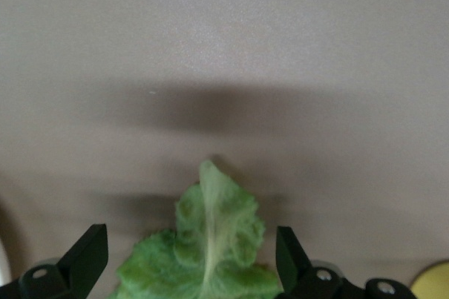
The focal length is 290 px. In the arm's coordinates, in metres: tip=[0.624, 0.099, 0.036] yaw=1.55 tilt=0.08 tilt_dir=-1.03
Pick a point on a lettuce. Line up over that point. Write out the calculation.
Lettuce: at (200, 258)
Spot straight below the gripper: (199, 212)
Gap right in the image ≈ 0.001 m
Gap up in the image ≈ -0.032 m
Image right, in the arm's axes = (cos(yaw), sin(yaw)) = (cos(1.55), sin(1.55)) = (0.021, 1.000)
Image up, in the arm's axes = (-sin(yaw), cos(yaw)) = (-1.000, 0.021)
Move = gap right × image right + gap up × image up = 0.001 × (0.021, 1.000) + (-0.032) × (-1.000, 0.021) = (0.032, 0.000) m
Target = tip + move = (0.624, 0.099) + (0.032, 0.000) = (0.656, 0.099) m
Distance to move = √(0.032² + 0.000²) = 0.032 m
Lined up to begin with (within 0.02 m)? 0.032 ≥ 0.02, so no
